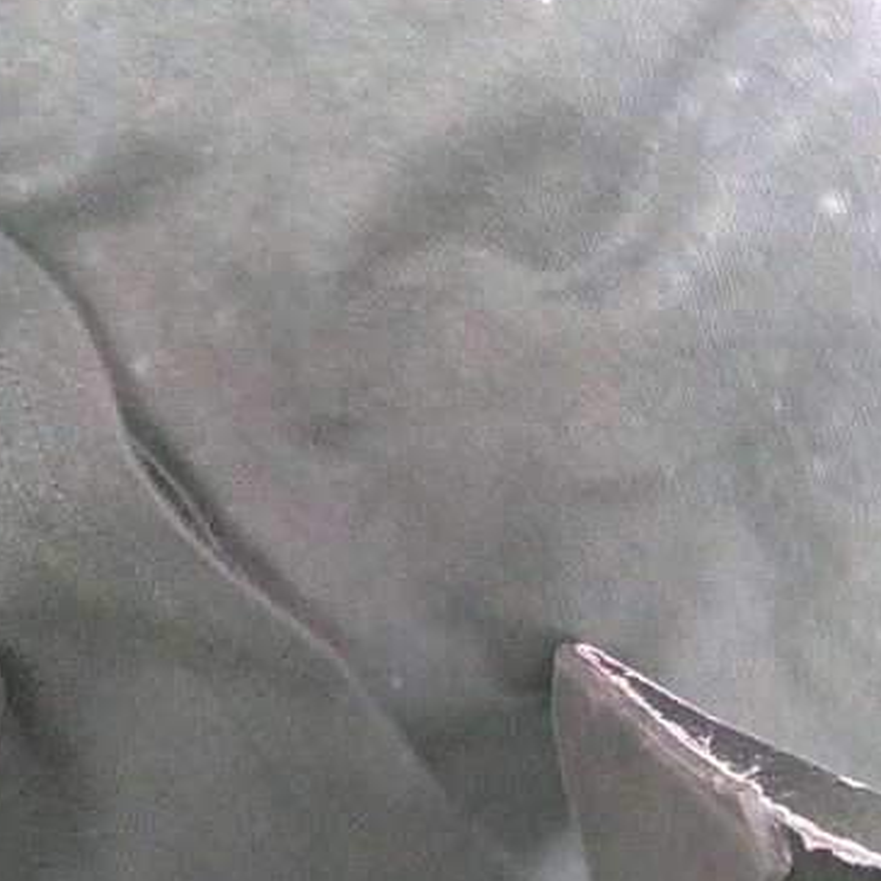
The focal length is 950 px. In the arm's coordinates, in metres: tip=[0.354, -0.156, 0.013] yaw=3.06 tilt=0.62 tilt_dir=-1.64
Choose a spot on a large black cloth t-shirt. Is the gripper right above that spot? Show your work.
Large black cloth t-shirt: pixel (456, 286)
Where the gripper would land: (273, 666)
Offset right in the picture ~ 0.026 m
Offset up in the picture ~ 0.058 m
Picture right, in the arm's axes = (cos(yaw), sin(yaw)) = (cos(3.06), sin(3.06)) = (-0.997, 0.082)
Picture up, in the arm's axes = (-sin(yaw), cos(yaw)) = (-0.082, -0.997)
Move = offset right * picture right + offset up * picture up = 0.026 * (-0.997, 0.082) + 0.058 * (-0.082, -0.997) = (-0.031, -0.056) m
Goal = tip + move = (0.354, -0.156) + (-0.031, -0.056) = (0.323, -0.212) m
Length of the move = sqrt((-0.031)**2 + (-0.056)**2) = 0.064 m
Lined up (within 0.02 m)? 0.064 >= 0.02, so no
